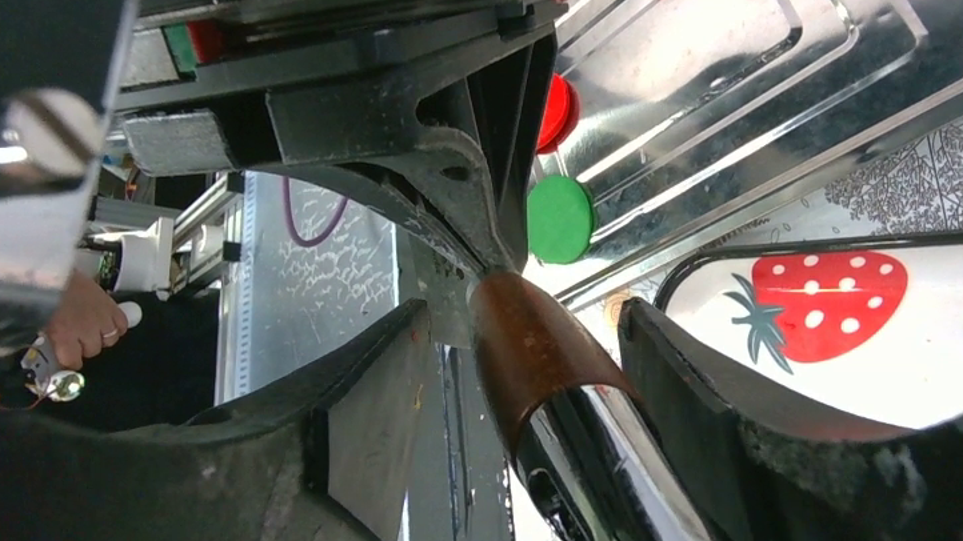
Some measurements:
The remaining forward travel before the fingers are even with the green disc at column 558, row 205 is 0.202 m.
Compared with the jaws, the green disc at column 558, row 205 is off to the right.
